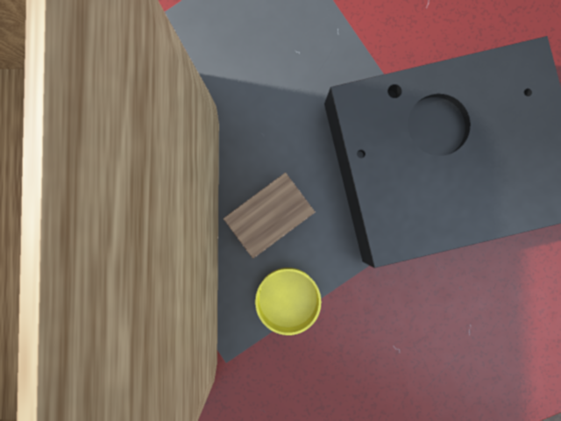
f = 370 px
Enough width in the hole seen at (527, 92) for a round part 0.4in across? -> No
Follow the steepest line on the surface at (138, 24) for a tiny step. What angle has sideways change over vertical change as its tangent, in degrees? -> ~0 deg
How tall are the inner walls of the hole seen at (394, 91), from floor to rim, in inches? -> ~0.6in
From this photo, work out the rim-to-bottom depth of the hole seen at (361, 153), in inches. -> ~0.3in
